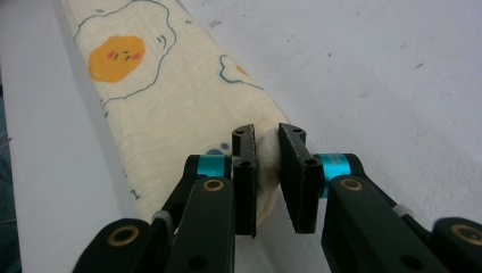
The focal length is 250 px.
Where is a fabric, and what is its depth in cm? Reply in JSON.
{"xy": [180, 94], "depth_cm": 12.9}
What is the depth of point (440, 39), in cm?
12.8
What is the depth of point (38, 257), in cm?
12.3
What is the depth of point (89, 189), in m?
0.134
